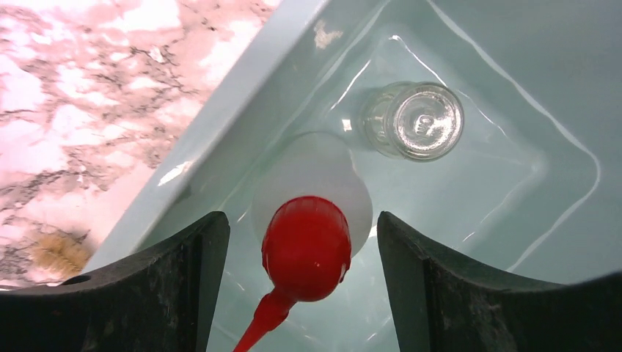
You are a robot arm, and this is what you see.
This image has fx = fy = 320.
(1) Kindly provide the distance between the surface at (123, 240) and the surface at (116, 243). Report lengths in inches. Answer in a sentence.
Solution: The surface at (116, 243) lies at a distance from the surface at (123, 240) of about 0.1 inches.
(2) Say the depth of the surface at (322, 226). Report lengths in inches. Answer in a sentence.
Solution: The surface at (322, 226) appears at a camera distance of 4.1 inches.
(3) Which of the surface at (383, 25) and the surface at (272, 31) is the camera farther from? Answer in a sentence.
Solution: As for the surface at (383, 25) and the surface at (272, 31), the farther away is the surface at (383, 25).
